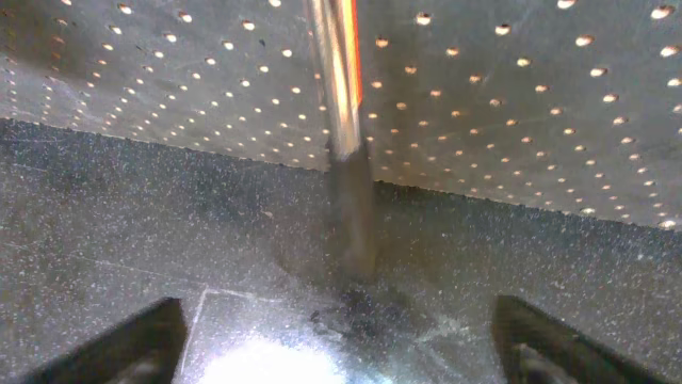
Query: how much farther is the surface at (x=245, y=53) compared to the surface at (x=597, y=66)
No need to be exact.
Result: 3 centimetres.
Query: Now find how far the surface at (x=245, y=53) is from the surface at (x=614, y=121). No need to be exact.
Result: 16 centimetres.
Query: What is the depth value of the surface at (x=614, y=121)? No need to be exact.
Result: 15 centimetres.
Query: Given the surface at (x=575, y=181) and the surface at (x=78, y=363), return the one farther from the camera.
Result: The surface at (x=575, y=181).
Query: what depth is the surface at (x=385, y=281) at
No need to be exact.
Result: 25 centimetres.
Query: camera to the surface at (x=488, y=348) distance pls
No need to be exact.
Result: 23 centimetres.
